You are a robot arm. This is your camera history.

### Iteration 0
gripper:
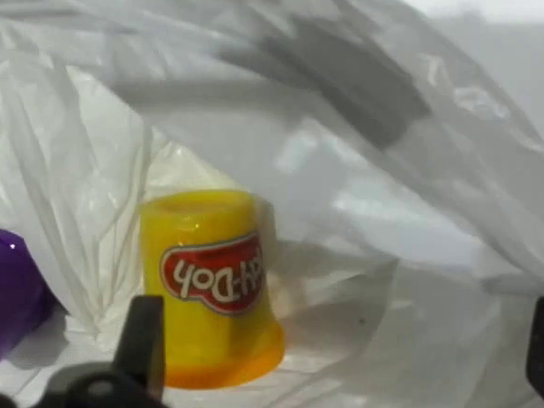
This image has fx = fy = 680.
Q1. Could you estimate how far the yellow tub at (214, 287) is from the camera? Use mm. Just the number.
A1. 197


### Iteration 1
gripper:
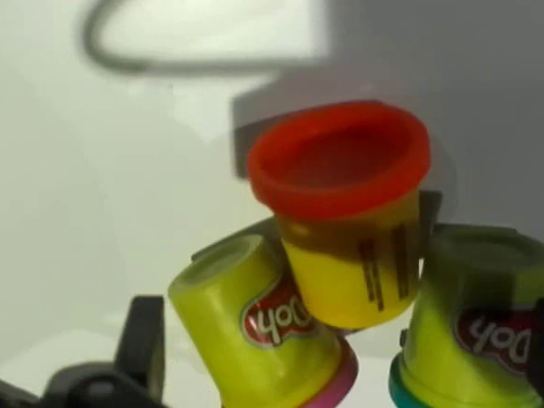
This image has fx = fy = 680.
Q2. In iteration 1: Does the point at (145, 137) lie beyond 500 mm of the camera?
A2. nope


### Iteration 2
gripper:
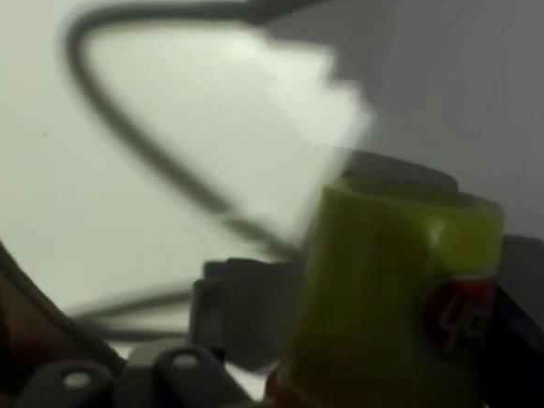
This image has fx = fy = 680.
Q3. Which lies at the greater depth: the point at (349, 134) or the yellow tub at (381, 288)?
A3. point at (349, 134)

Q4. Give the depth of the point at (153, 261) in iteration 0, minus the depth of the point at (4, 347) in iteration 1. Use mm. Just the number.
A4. -80

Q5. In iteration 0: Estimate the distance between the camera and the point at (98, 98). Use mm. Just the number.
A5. 223

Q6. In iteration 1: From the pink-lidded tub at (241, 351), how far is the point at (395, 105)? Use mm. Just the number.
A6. 91

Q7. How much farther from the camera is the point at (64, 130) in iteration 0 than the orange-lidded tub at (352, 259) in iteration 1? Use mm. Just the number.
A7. 34

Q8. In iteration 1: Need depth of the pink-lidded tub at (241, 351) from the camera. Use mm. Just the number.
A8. 215

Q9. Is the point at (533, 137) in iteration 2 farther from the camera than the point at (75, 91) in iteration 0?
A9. nope

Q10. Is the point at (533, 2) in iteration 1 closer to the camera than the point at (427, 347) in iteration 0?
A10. yep

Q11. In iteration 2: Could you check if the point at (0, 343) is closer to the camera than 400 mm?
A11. yep

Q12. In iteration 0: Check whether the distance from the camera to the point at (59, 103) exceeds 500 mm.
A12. nope

